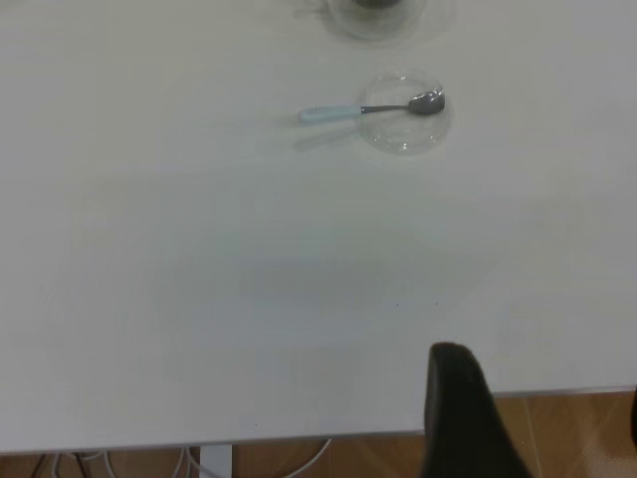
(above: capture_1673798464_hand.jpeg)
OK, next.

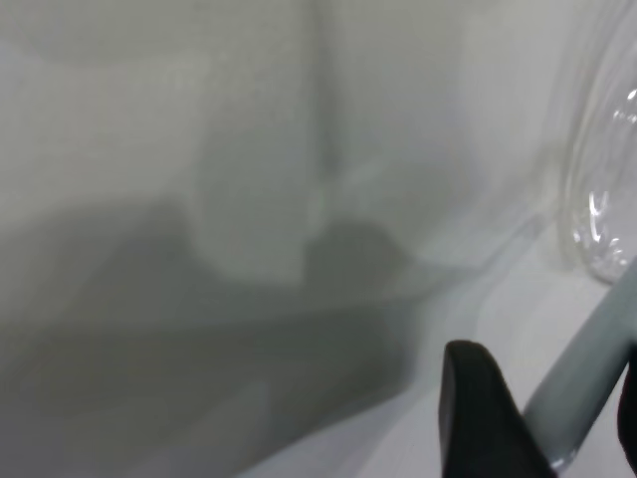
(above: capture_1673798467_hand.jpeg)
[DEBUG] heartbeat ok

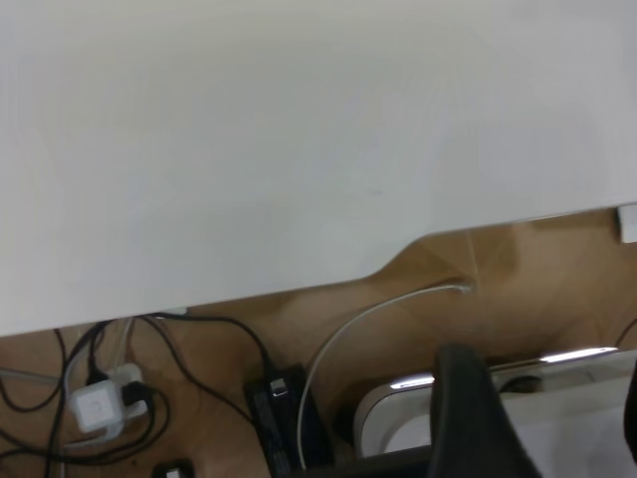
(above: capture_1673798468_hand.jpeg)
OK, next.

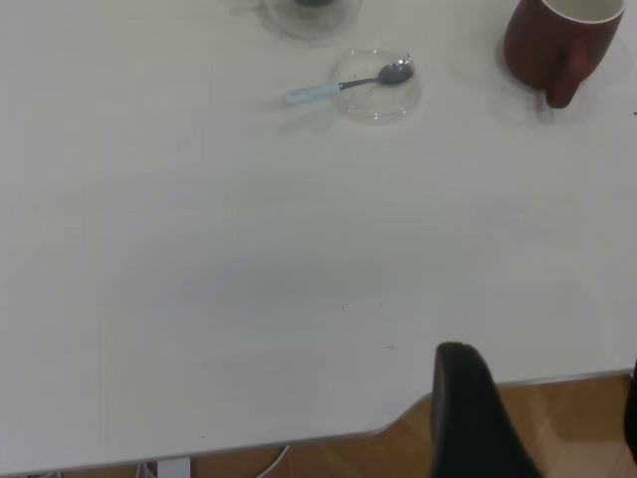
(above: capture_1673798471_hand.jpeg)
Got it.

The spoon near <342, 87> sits 572 millimetres from the camera.
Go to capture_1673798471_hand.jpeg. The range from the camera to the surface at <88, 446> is 431 millimetres.
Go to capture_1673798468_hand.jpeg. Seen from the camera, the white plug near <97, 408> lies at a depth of 1131 millimetres.
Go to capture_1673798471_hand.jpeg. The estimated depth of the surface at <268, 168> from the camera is 534 millimetres.
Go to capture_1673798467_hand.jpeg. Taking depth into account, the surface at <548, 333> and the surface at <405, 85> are 130 millimetres apart.
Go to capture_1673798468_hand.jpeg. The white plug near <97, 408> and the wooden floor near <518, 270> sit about 868 millimetres from each other.
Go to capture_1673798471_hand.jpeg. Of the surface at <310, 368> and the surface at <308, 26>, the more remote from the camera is the surface at <308, 26>.
